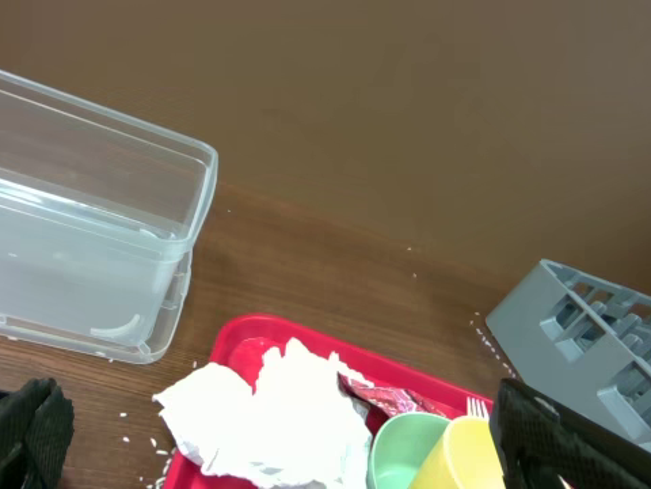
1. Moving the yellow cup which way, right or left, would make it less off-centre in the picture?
Left
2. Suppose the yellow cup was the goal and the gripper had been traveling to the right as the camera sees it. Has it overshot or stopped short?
Stopped short
